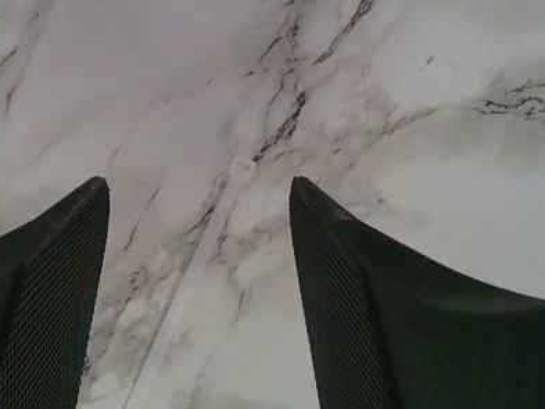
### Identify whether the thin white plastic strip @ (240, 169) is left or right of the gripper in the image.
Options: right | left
right

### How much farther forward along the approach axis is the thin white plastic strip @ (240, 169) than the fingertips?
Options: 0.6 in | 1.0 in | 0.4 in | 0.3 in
1.0 in

